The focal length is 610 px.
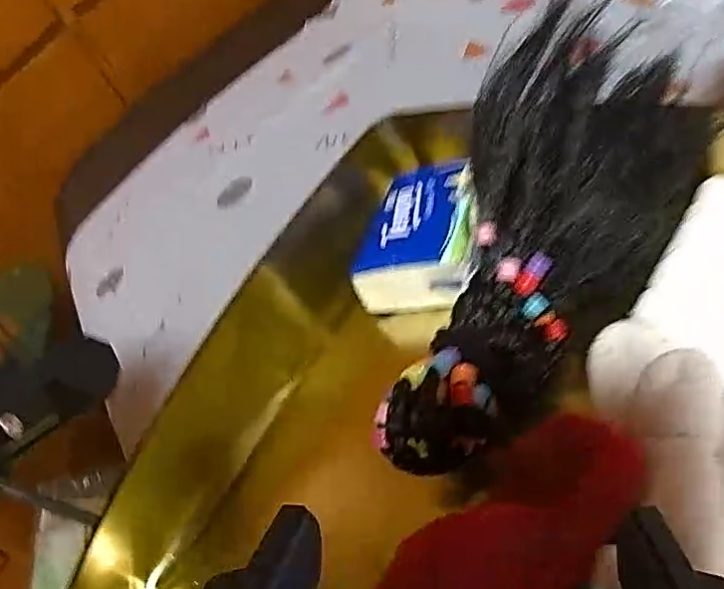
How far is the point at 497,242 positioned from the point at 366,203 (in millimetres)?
112

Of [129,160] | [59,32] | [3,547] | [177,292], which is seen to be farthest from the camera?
[3,547]

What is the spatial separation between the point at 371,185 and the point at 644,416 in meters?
0.184

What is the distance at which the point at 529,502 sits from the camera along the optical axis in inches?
5.97

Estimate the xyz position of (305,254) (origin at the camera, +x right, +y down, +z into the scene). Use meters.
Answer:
(-0.026, -0.018, 0.276)

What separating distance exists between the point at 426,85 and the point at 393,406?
0.288m

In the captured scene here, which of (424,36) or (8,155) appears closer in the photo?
(424,36)

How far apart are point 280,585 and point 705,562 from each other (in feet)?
0.315

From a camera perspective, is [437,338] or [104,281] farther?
[104,281]

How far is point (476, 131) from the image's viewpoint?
0.686 ft

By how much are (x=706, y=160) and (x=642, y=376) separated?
0.096 metres

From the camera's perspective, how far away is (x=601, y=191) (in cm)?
18.5

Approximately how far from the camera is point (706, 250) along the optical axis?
188 mm

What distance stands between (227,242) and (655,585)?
35.3 centimetres

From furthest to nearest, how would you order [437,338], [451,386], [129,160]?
[129,160], [437,338], [451,386]

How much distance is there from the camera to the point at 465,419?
180 mm

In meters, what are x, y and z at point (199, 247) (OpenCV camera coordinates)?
(-0.113, -0.033, 0.413)

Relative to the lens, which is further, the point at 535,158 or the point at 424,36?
the point at 424,36

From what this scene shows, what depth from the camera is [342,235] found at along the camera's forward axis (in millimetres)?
290

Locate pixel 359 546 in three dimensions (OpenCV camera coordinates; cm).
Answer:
(-0.3, 9.1, 21.0)

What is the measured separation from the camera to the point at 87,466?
818 mm

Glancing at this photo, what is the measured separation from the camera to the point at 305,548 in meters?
0.103

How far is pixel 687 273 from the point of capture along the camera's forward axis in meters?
0.186
